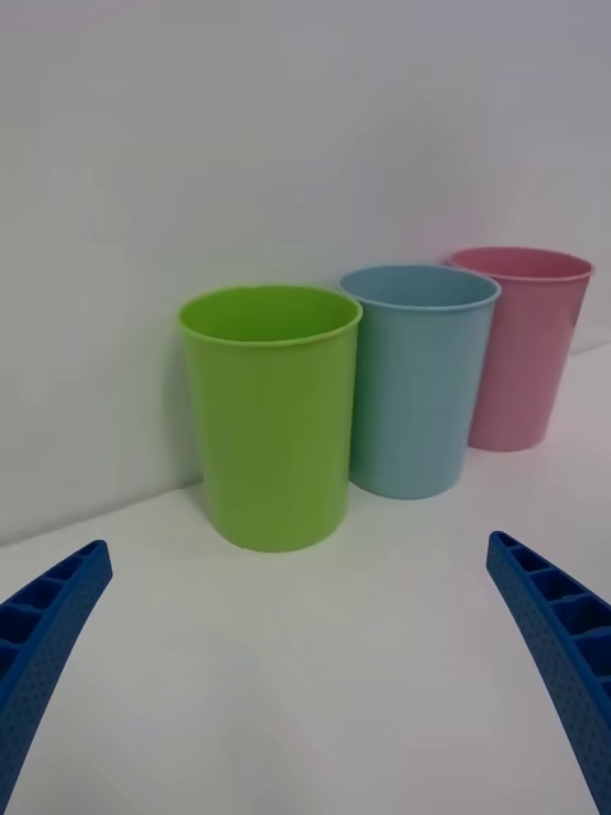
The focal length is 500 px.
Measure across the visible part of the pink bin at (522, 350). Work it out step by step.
Real size ≈ 26.8 cm
Edge pixels: (518, 247), (518, 451)
Size in the image = 451 - 247 = 204 px
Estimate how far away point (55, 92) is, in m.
0.380
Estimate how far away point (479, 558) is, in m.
0.483
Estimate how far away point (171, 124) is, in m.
0.427
